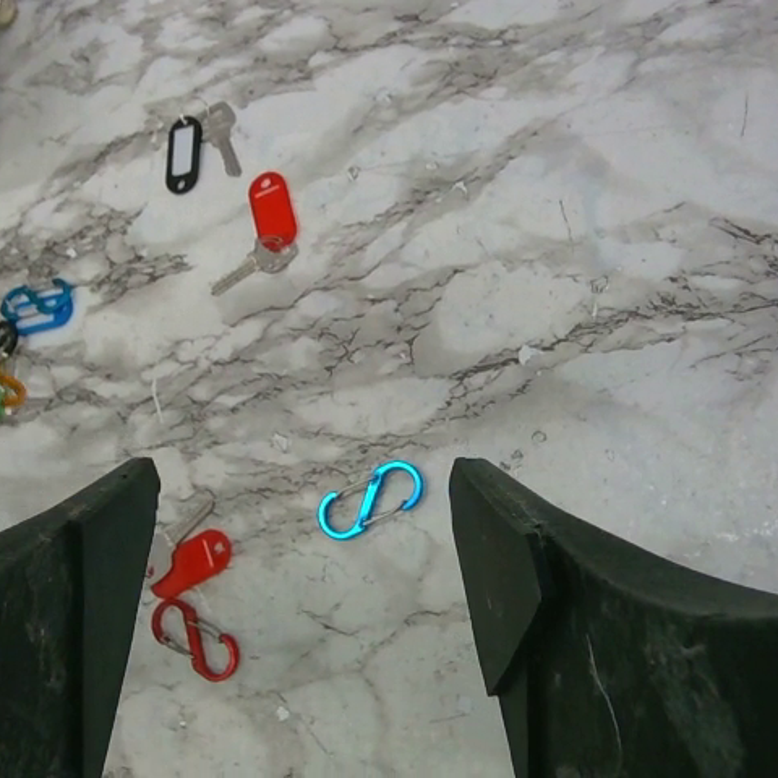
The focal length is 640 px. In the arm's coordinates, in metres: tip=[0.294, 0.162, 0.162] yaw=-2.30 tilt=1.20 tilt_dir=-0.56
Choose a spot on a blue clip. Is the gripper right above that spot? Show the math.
Blue clip: pixel (373, 485)
Where the gripper would land: (439, 520)
Gap right in the picture ~ -0.028 m
Gap up in the picture ~ 0.016 m
Picture right, in the arm's axes = (cos(yaw), sin(yaw)) = (cos(-2.30), sin(-2.30)) = (-0.666, -0.746)
Picture up, in the arm's axes = (-sin(yaw), cos(yaw)) = (0.746, -0.666)
Move = gap right * picture right + gap up * picture up = -0.028 * (-0.666, -0.746) + 0.016 * (0.746, -0.666) = (0.031, 0.010) m
New position = tip + move = (0.294, 0.162) + (0.031, 0.010) = (0.325, 0.172) m
Distance to move = sqrt(0.031**2 + 0.010**2) = 0.033 m
Lined up (within 0.02 m)? 0.033 >= 0.02, so no
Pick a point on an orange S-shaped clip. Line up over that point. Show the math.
Orange S-shaped clip: pixel (193, 624)
Where the gripper would land: (439, 520)
Gap right in the picture ~ -0.122 m
Gap up in the picture ~ -0.046 m
Picture right, in the arm's axes = (cos(yaw), sin(yaw)) = (cos(-2.30), sin(-2.30)) = (-0.666, -0.746)
Picture up, in the arm's axes = (-sin(yaw), cos(yaw)) = (0.746, -0.666)
Move = gap right * picture right + gap up * picture up = -0.122 * (-0.666, -0.746) + (-0.046) * (0.746, -0.666) = (0.047, 0.122) m
New position = tip + move = (0.294, 0.162) + (0.047, 0.122) = (0.341, 0.284) m
Distance to move = sqrt(0.047**2 + 0.122**2) = 0.131 m
Lined up before the move (within 0.02 m)? 0.131 >= 0.02, so no
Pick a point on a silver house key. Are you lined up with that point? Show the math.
Silver house key: pixel (219, 114)
Where the gripper would land: (439, 520)
Gap right in the picture ~ -0.115 m
Gap up in the picture ~ 0.238 m
Picture right, in the arm's axes = (cos(yaw), sin(yaw)) = (cos(-2.30), sin(-2.30)) = (-0.666, -0.746)
Picture up, in the arm's axes = (-sin(yaw), cos(yaw)) = (0.746, -0.666)
Move = gap right * picture right + gap up * picture up = -0.115 * (-0.666, -0.746) + 0.238 * (0.746, -0.666) = (0.254, -0.073) m
New position = tip + move = (0.294, 0.162) + (0.254, -0.073) = (0.548, 0.089) m
Distance to move = sqrt(0.254**2 + (-0.073)**2) = 0.264 m
Lined up (within 0.02 m)? 0.264 >= 0.02, so no
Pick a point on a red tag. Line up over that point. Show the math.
Red tag: pixel (269, 193)
Where the gripper would land: (439, 520)
Gap right in the picture ~ -0.081 m
Gap up in the picture ~ 0.177 m
Picture right, in the arm's axes = (cos(yaw), sin(yaw)) = (cos(-2.30), sin(-2.30)) = (-0.666, -0.746)
Picture up, in the arm's axes = (-sin(yaw), cos(yaw)) = (0.746, -0.666)
Move = gap right * picture right + gap up * picture up = -0.081 * (-0.666, -0.746) + 0.177 * (0.746, -0.666) = (0.186, -0.057) m
New position = tip + move = (0.294, 0.162) + (0.186, -0.057) = (0.480, 0.105) m
Distance to move = sqrt(0.186**2 + (-0.057)**2) = 0.195 m
Lined up before the move (within 0.02 m)? 0.195 >= 0.02, so no
